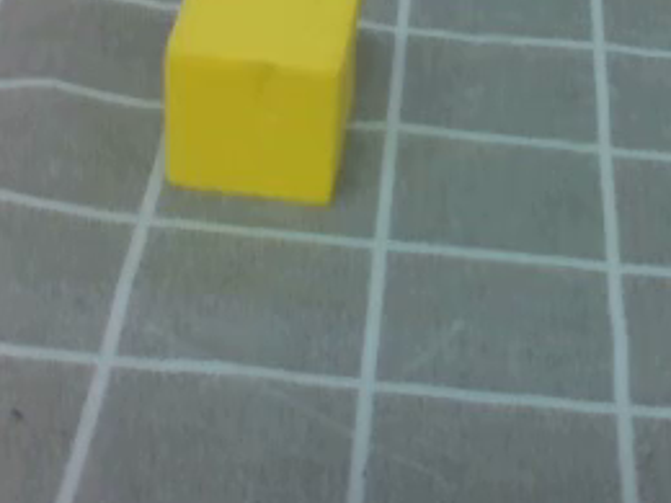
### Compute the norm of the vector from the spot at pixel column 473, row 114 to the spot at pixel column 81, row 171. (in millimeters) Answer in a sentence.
In the real scene, the spot at pixel column 473, row 114 and the spot at pixel column 81, row 171 are separated by 91 millimeters, point to point.

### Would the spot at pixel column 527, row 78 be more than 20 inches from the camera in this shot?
No

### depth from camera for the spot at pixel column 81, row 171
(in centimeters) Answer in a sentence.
The camera is separated from the spot at pixel column 81, row 171 by 33.7 centimeters.

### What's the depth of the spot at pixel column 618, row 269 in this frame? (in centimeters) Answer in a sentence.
In camera coordinates, the spot at pixel column 618, row 269 has a depth of 32.6 centimeters.

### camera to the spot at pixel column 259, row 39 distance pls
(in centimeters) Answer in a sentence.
Measured from the camera, the spot at pixel column 259, row 39 is 31.7 centimeters away.

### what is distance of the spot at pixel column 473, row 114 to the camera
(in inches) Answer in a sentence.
The spot at pixel column 473, row 114 is at a depth of 14.3 inches.

